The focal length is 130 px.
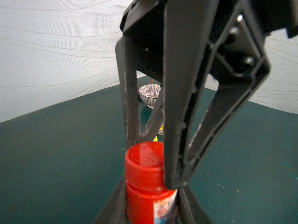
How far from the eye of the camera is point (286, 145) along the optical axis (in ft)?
1.04

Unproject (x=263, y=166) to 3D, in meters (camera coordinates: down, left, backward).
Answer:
(0.113, -0.255, -0.270)

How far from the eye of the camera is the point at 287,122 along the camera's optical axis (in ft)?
1.31

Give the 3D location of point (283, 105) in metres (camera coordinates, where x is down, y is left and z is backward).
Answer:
(-0.026, -0.538, -0.477)

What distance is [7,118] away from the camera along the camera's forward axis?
1.282 ft

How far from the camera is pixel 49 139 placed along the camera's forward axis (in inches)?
12.92

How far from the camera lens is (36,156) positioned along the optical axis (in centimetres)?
28.6

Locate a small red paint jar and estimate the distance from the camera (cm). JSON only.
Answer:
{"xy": [143, 201], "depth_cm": 6.8}

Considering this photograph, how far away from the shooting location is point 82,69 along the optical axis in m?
0.49

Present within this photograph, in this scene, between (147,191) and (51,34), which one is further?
(51,34)

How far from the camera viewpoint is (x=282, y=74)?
17.56 inches

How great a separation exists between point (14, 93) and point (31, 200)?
320 mm

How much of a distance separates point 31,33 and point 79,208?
1.451 ft

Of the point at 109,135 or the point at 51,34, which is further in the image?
the point at 51,34

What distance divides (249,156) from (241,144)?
0.04 metres

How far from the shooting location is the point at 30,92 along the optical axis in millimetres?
410

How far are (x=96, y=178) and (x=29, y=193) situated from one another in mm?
106

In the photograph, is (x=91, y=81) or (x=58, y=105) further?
(x=91, y=81)
